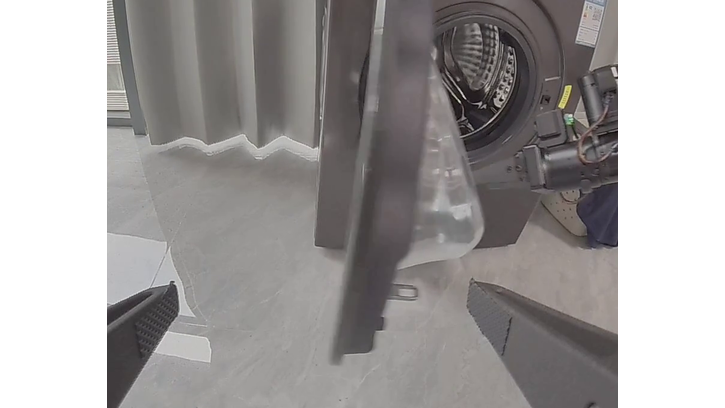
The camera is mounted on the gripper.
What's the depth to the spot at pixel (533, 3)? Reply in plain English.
49.3 cm, roughly.

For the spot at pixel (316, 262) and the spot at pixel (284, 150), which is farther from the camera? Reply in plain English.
The spot at pixel (284, 150) lies farther out.

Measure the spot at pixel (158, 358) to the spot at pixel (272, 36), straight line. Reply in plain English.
Around 99.9 cm, point to point.

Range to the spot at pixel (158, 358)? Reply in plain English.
Looks like 55.1 cm.

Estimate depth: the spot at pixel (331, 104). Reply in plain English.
The camera is 58.5 cm from the spot at pixel (331, 104).

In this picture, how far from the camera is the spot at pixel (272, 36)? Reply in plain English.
It's roughly 94.2 cm from the lens.

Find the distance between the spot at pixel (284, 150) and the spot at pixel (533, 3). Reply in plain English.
They're about 101.2 cm apart.

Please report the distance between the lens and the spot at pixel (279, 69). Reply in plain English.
Maybe 103.4 cm.

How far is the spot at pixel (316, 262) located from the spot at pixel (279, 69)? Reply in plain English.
Close to 69.5 cm.

